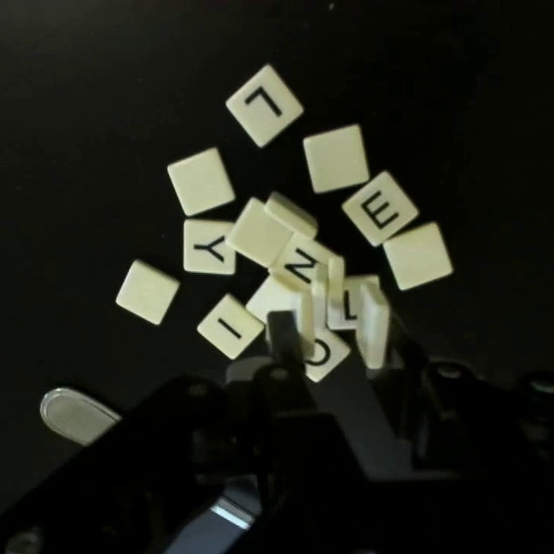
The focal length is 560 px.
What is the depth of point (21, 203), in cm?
20.8
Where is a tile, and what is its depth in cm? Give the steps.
Location: (265, 106)
Edges: (245, 83), (283, 129)
Apparent size = √((283 − 245)² + (129 − 83)²) = 60 px
Physical size ≈ 1.9 cm
Distance from the camera = focal length × physical size / apparent size = 560 × 1.9 / 60 = 17.7 cm
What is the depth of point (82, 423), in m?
0.23
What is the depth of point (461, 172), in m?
0.18
